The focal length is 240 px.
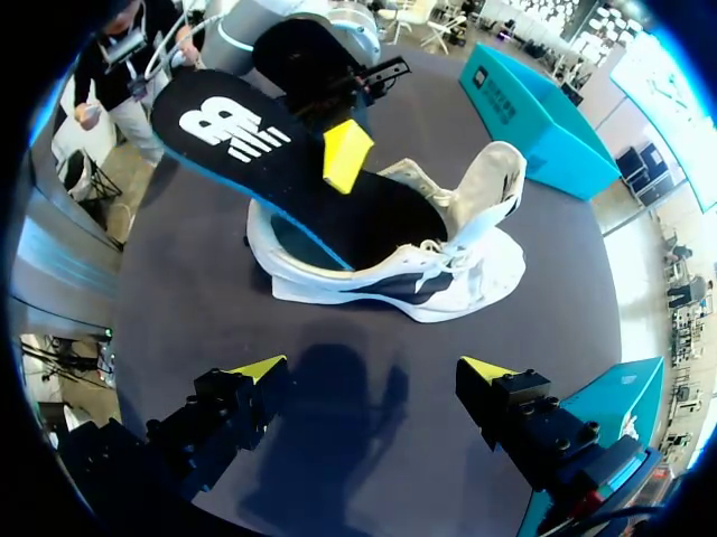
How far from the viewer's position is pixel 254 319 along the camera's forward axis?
0.22 metres

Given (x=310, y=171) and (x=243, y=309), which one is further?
(x=243, y=309)

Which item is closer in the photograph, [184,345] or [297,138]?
[297,138]

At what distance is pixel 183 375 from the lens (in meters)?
0.19

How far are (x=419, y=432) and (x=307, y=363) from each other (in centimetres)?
14.4

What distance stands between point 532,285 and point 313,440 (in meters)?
0.35

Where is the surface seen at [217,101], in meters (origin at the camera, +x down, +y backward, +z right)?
(-0.074, -0.063, -0.066)

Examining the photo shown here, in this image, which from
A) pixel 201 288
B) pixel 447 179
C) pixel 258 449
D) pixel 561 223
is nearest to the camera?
pixel 258 449

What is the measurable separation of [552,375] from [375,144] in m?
0.44

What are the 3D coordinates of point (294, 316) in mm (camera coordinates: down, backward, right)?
(42, -232, -83)

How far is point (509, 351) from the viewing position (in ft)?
0.84

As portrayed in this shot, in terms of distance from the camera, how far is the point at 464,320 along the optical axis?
10.19 inches

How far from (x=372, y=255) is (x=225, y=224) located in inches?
8.12

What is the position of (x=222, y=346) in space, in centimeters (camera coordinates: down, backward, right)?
(7.7, -20.9, -16.4)

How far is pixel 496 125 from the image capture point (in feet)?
1.15

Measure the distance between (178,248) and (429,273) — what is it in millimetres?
302

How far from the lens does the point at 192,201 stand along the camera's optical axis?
0.810 ft

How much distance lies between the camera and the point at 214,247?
237mm

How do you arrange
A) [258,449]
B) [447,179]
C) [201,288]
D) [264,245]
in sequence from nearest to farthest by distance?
[264,245] → [258,449] → [201,288] → [447,179]

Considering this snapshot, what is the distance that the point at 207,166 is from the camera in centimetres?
6.6

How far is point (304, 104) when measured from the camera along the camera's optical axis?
14.5cm

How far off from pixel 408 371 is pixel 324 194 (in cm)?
19.4

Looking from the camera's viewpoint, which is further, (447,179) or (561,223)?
(561,223)
